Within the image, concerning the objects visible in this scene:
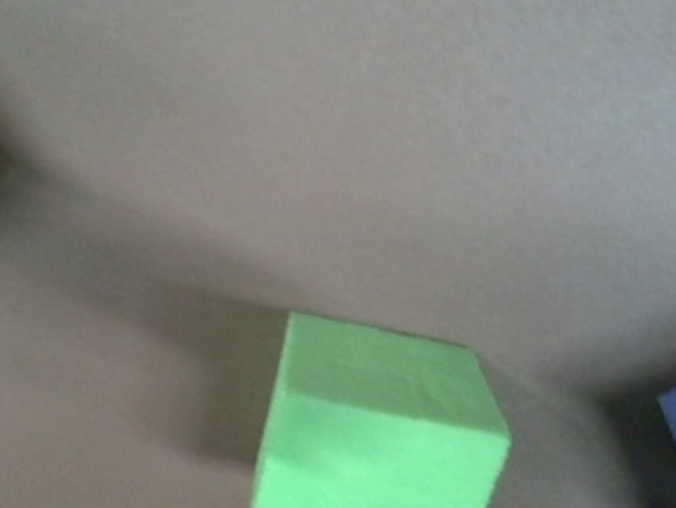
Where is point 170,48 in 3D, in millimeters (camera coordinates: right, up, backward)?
(-51, 62, -229)

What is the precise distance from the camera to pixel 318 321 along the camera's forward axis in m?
0.25

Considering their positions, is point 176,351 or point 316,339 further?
point 176,351

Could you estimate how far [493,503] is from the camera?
0.27 m

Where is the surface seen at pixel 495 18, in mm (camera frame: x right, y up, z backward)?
(44, 67, -228)

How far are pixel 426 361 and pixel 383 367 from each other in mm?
17

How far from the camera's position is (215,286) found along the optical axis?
24.9 cm

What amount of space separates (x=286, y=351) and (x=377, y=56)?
0.298 feet

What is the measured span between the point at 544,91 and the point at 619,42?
24 mm

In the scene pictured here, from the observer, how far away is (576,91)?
23.4 cm

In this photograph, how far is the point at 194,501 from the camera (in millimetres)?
271

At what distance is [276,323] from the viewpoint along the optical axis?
25.3cm

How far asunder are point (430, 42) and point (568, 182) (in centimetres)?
5.9

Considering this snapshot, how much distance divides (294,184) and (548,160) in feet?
0.25

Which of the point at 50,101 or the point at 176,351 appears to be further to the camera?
the point at 176,351

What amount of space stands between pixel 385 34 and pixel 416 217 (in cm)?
5.6

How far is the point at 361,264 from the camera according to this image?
248 mm

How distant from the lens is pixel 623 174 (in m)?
0.24

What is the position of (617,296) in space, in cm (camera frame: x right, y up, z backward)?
(8.7, -1.4, -25.0)

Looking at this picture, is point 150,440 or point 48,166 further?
point 150,440

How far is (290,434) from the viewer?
198 mm
